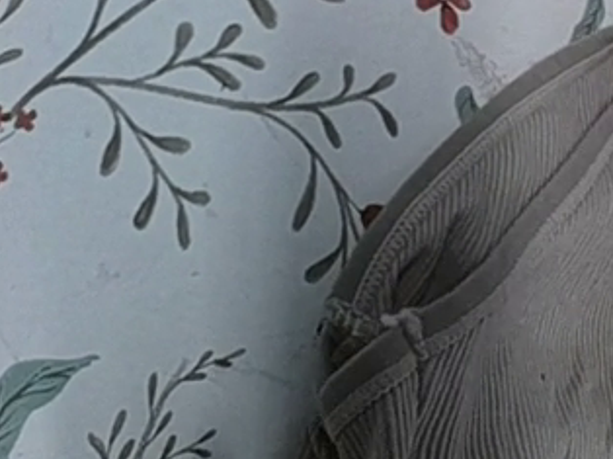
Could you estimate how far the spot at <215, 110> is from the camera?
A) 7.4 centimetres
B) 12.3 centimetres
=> B)
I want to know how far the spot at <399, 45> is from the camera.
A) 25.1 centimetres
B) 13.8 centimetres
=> B)
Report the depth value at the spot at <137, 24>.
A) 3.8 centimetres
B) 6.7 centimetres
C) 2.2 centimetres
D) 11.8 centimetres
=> D)
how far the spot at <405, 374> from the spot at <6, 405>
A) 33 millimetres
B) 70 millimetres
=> B)
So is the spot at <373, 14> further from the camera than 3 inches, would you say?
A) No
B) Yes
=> B)
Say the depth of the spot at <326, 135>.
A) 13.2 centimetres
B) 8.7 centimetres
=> A)
